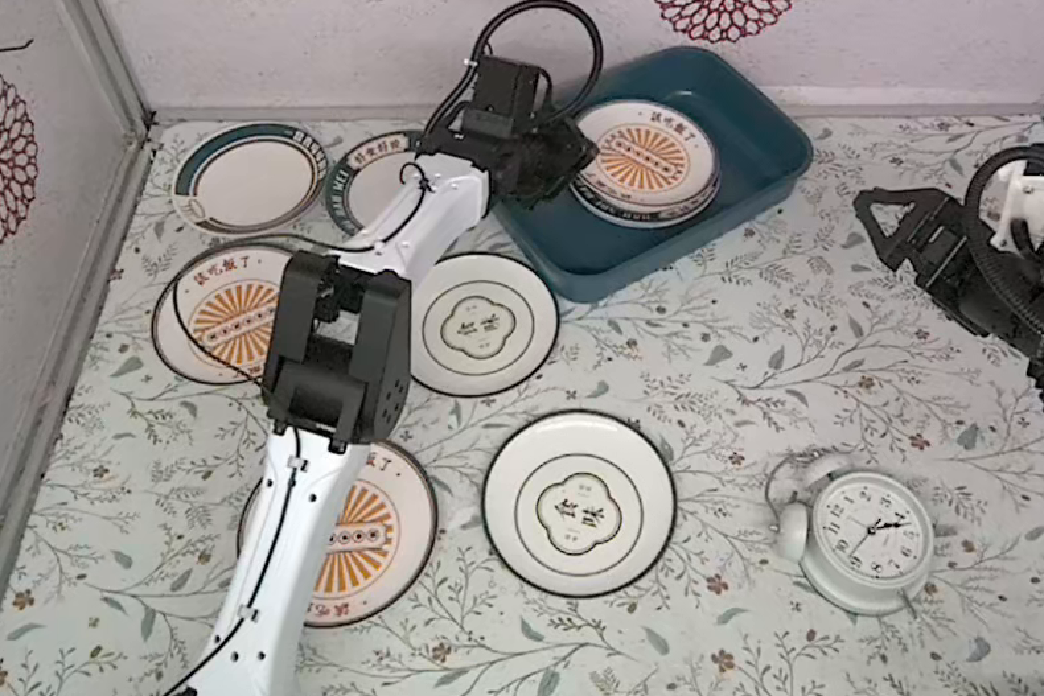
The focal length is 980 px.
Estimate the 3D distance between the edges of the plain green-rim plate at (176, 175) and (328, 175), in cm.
18.1
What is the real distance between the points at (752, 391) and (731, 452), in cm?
7.6
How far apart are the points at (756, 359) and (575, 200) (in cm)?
27.0
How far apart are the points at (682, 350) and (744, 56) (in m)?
0.419
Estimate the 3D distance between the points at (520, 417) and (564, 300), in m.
0.139
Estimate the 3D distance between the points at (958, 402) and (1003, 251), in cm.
33.2
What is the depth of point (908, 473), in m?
0.940
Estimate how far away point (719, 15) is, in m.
1.199
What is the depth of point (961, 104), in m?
1.293
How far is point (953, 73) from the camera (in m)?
1.265
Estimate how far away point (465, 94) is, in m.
0.930
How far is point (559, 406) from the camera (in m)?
0.982
